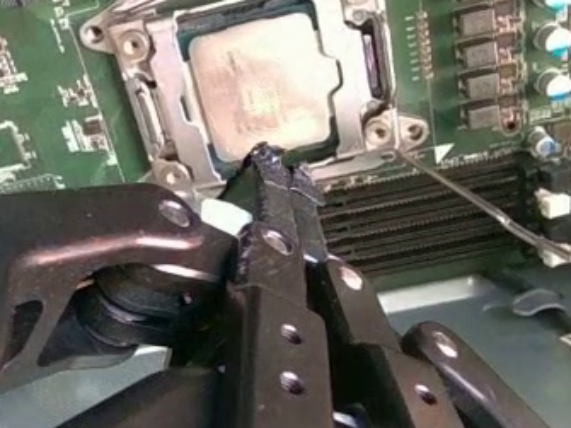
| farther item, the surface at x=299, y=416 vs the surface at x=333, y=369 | The surface at x=333, y=369. |
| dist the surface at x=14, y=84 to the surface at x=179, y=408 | 17.1 cm. |
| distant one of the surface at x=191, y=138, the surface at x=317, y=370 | The surface at x=191, y=138. |
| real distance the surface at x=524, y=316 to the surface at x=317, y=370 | 17.8 cm. |
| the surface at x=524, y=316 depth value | 24.6 cm. |
